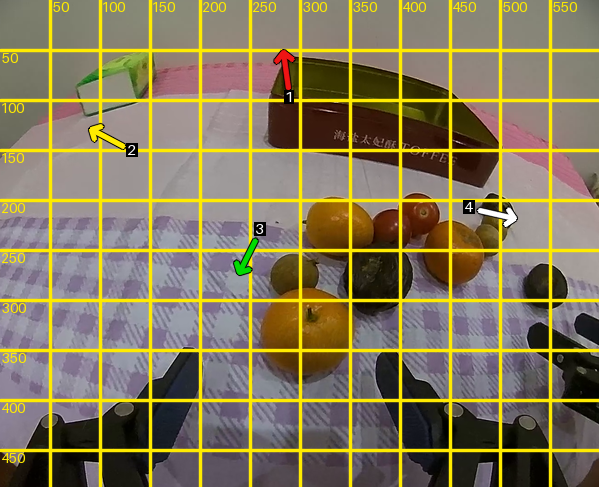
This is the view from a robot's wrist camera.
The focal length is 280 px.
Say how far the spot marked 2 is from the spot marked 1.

33.8 cm.

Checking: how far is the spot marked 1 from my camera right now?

42.1 cm.

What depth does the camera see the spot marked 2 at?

27.8 cm.

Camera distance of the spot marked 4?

22.8 cm.

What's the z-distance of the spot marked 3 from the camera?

15.7 cm.

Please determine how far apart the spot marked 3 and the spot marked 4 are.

26.9 cm.

